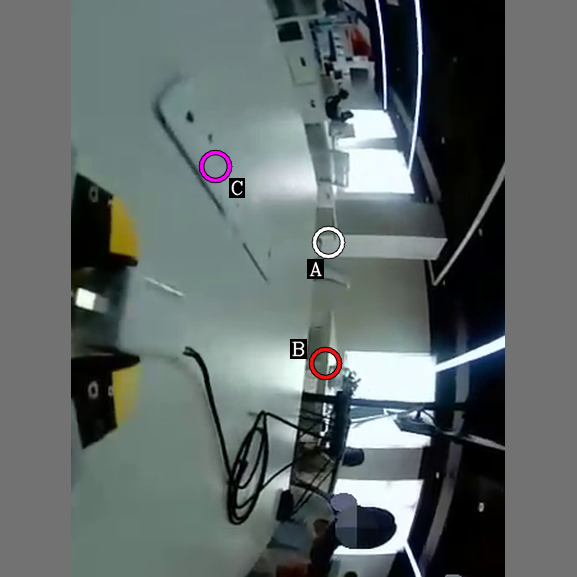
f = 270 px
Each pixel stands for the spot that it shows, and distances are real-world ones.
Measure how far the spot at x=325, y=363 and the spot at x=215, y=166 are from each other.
~198.3cm

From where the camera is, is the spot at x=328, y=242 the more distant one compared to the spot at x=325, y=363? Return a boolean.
True

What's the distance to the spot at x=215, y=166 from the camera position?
~22.0cm

